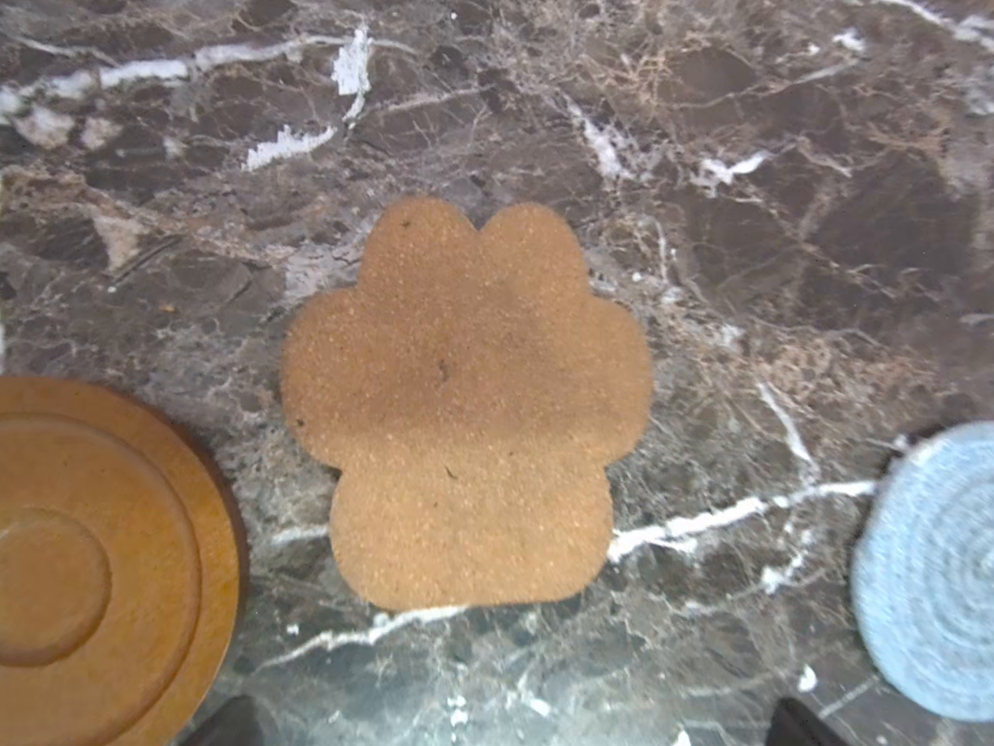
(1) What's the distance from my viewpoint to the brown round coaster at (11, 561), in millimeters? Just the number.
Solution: 149
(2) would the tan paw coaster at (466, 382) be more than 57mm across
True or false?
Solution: true
